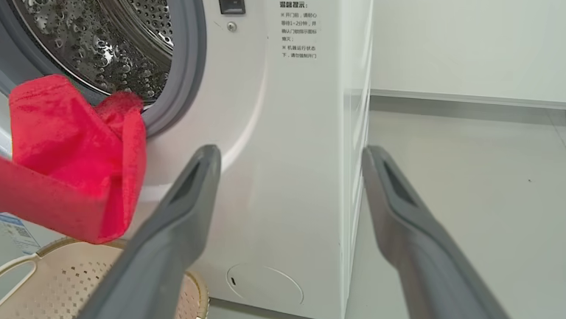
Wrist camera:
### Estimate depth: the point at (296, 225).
38.5 centimetres.

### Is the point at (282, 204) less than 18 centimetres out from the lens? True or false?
False.

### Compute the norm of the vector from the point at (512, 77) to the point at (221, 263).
72.8 centimetres.

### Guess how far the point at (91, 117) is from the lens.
37.2 centimetres.

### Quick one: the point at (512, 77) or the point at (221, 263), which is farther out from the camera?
The point at (512, 77).

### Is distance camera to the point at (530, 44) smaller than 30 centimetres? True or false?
False.

